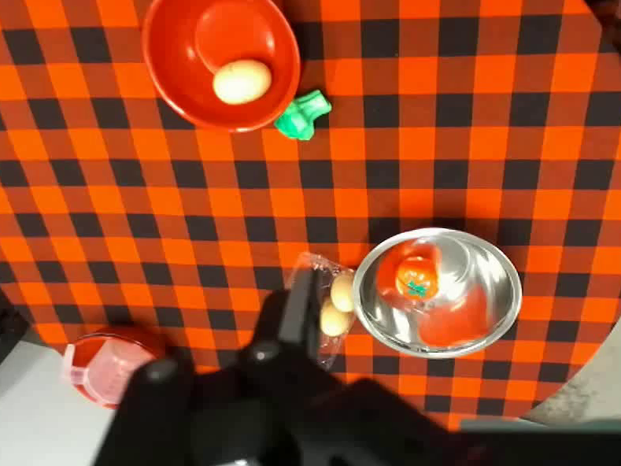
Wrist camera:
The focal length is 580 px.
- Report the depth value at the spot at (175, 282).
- 0.848 m.
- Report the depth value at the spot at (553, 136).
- 0.619 m.
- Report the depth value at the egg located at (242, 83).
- 0.616 m.
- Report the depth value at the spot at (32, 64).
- 0.705 m.
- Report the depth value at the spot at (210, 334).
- 0.893 m.
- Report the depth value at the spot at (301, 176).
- 0.713 m.
